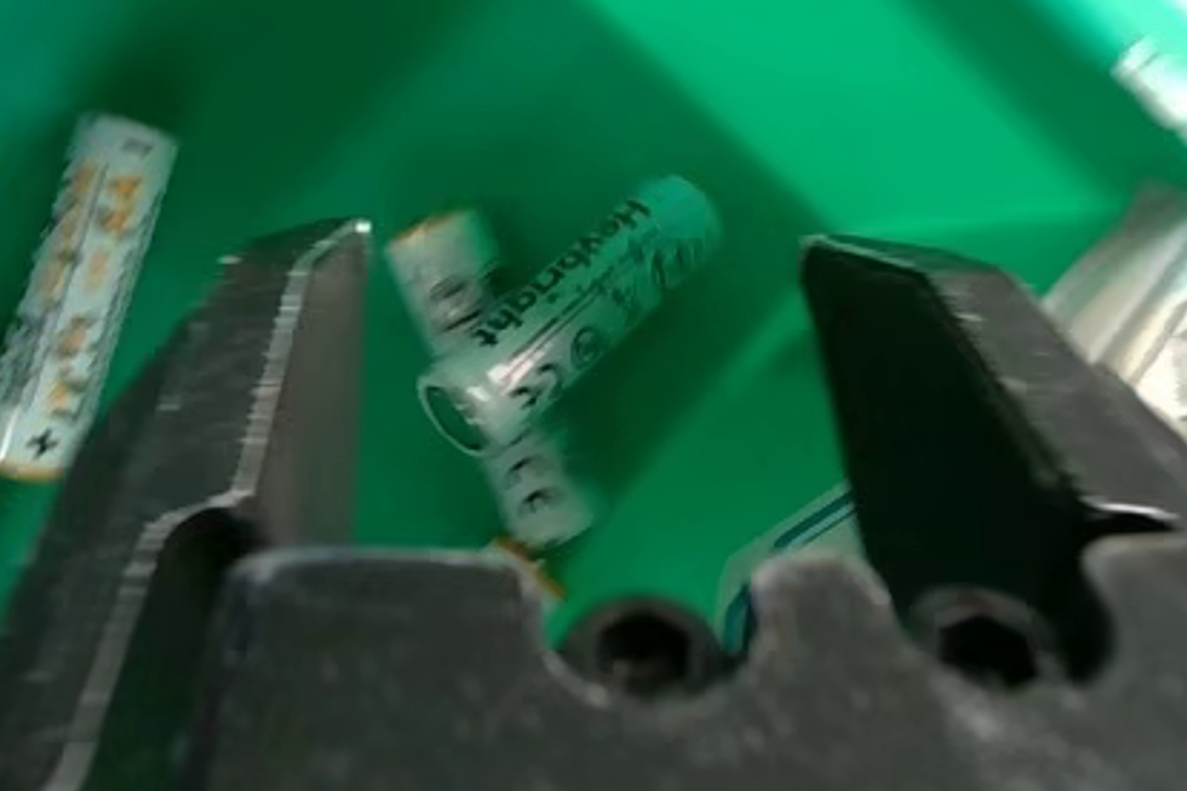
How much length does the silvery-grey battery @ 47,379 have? 0.061m.
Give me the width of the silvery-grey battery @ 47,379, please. 0.016m.
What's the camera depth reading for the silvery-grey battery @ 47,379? 0.185m.
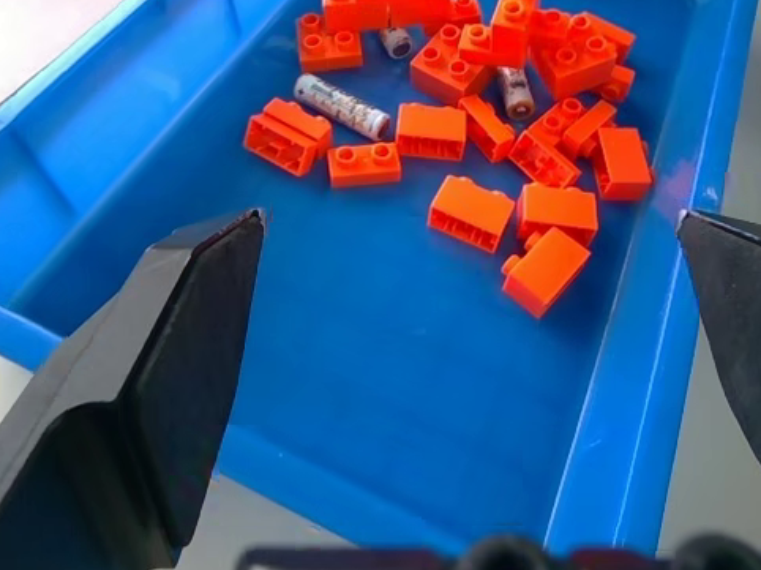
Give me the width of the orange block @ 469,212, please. 0.029m.
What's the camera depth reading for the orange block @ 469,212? 0.238m.
